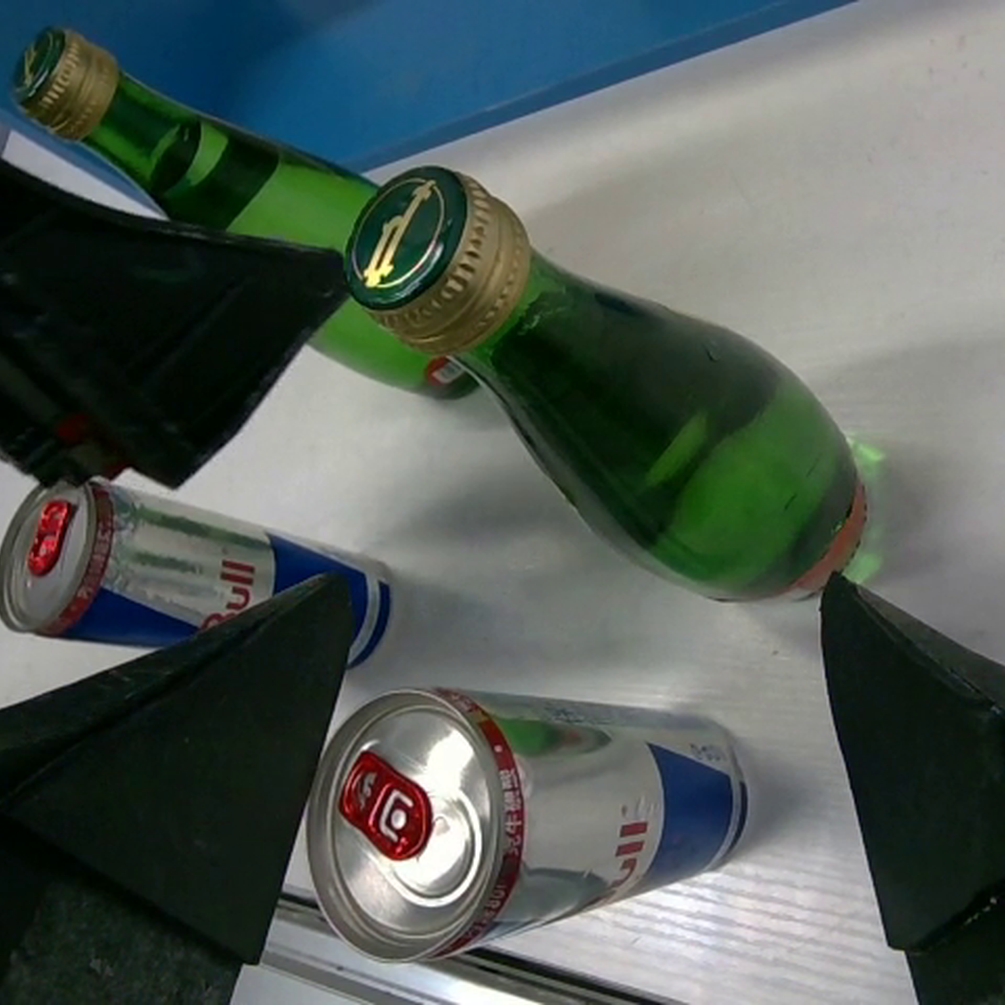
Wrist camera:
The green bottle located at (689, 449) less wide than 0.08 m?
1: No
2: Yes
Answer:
2
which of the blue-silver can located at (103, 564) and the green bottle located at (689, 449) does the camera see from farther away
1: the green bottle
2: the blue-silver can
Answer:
2
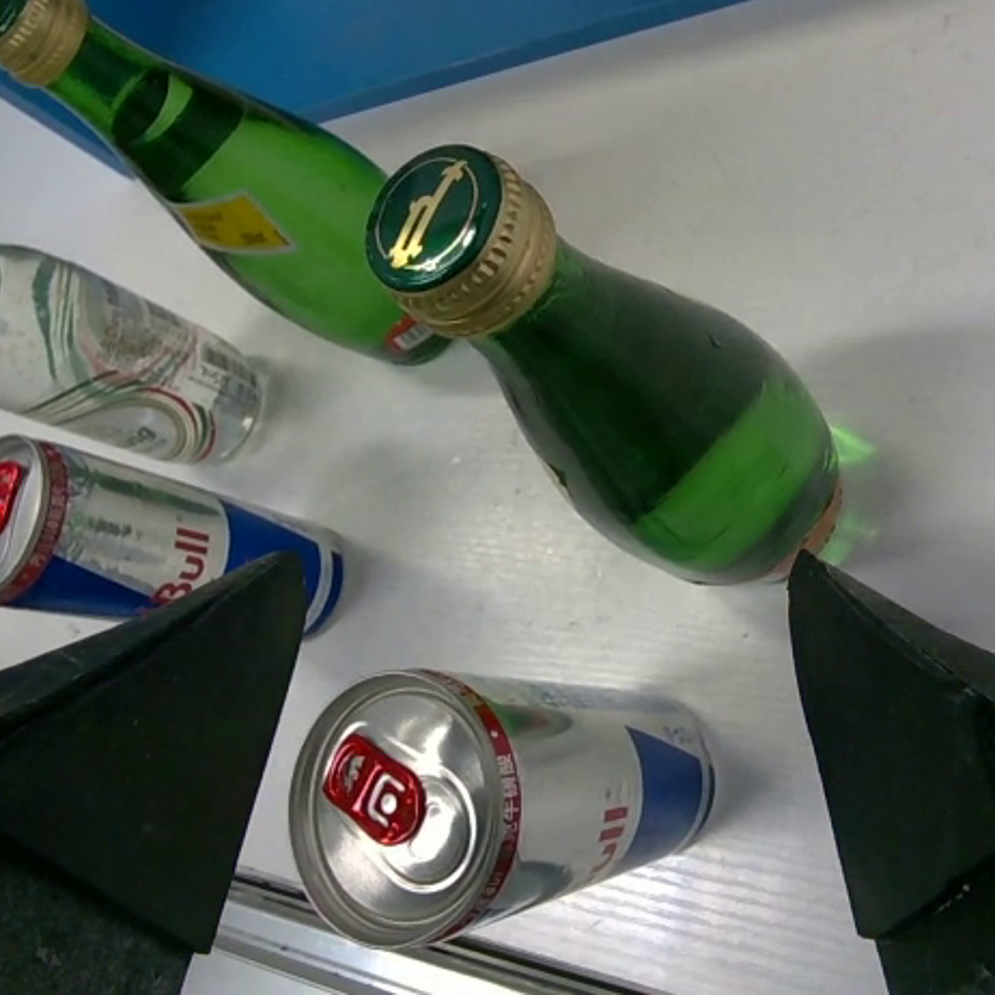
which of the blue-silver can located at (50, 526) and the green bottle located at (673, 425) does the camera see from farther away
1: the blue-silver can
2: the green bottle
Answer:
1
